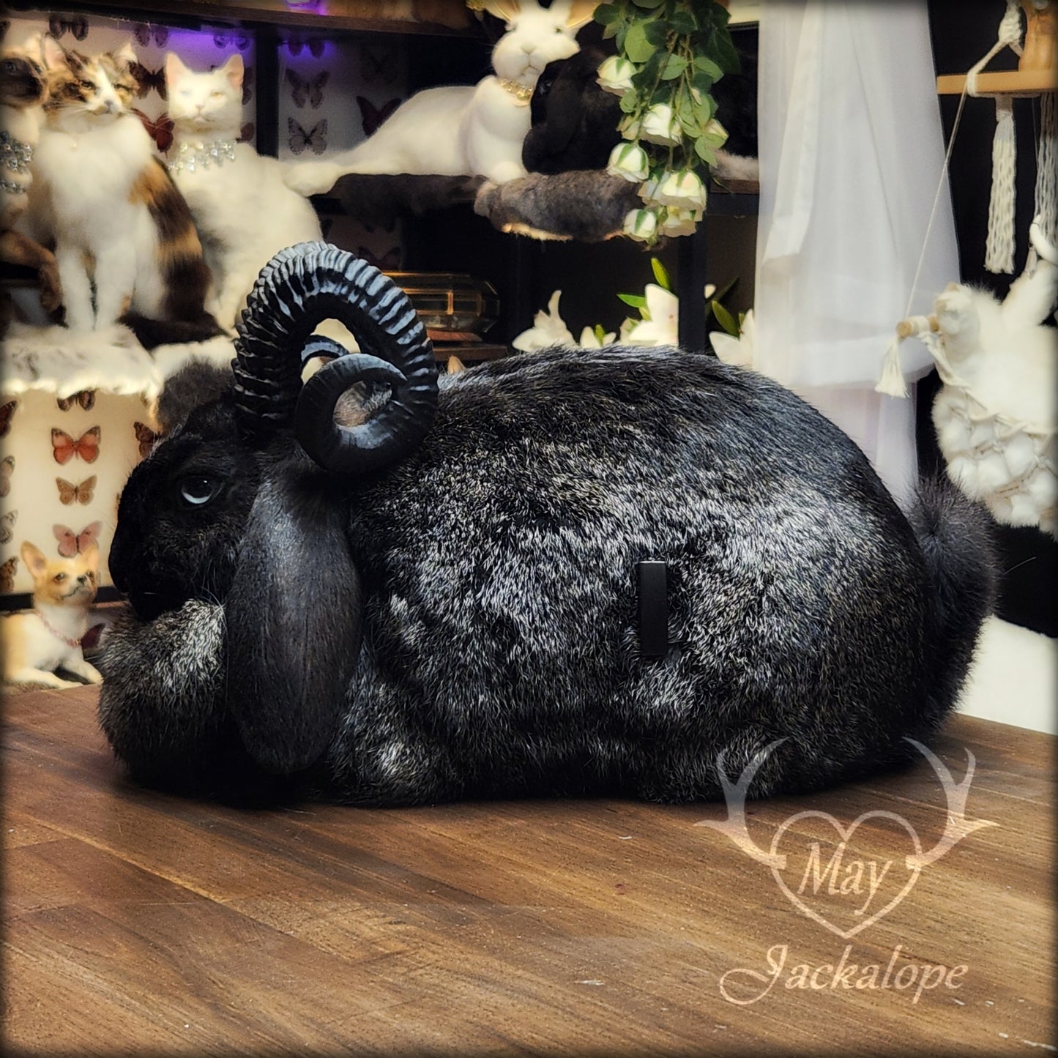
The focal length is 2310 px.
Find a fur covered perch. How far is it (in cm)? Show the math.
Location: (509, 200)
Edges: (332, 194), (753, 190)
Size in pixels = √((753 - 332)² + (194 - 190)²) = 421 px
Actual size ≈ 45.4 cm
Depth = focal length × actual size / size in pixels = 2310 × 45.4 / 421 = 249.1 cm
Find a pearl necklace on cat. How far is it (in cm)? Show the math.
Location: (203, 154)
Edges: (169, 165), (238, 140)
Size in pixels = √((238 - 169)² + (165 - 140)²) = 73 px
Actual size ≈ 8.5 cm
Depth = focal length × actual size / size in pixels = 2310 × 8.5 / 73 = 269.0 cm
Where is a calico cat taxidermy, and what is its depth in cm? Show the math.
Location: (113, 206)
Edges: (56, 42), (158, 342)
Size in pixels = √((158 - 56)² + (342 - 42)²) = 317 px
Actual size ≈ 35.2 cm
Depth = focal length × actual size / size in pixels = 2310 × 35.2 / 317 = 256.5 cm
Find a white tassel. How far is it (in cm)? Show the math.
Location: (1002, 190)
Edges: (1000, 271), (1004, 95)
Size in pixels = √((1004 - 1000)² + (271 - 95)²) = 176 px
Actual size ≈ 16.7 cm
Depth = focal length × actual size / size in pixels = 2310 × 16.7 / 176 = 219.2 cm
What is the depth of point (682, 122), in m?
2.265
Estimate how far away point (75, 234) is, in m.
2.557
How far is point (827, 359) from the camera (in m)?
2.243
